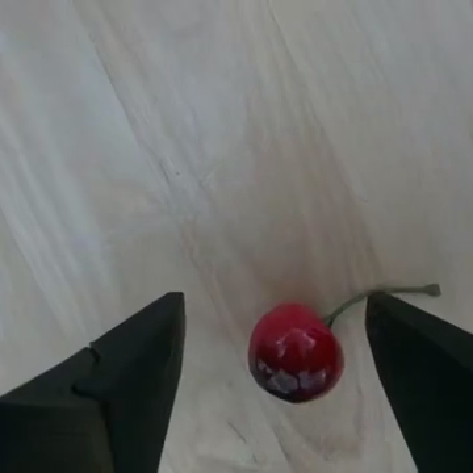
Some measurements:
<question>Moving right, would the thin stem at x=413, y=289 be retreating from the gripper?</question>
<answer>Yes</answer>
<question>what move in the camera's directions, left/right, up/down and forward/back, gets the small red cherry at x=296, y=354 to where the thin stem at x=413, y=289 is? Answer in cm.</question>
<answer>3.3 centimeters right; 1.4 centimeters up; 1.2 centimeters forward</answer>
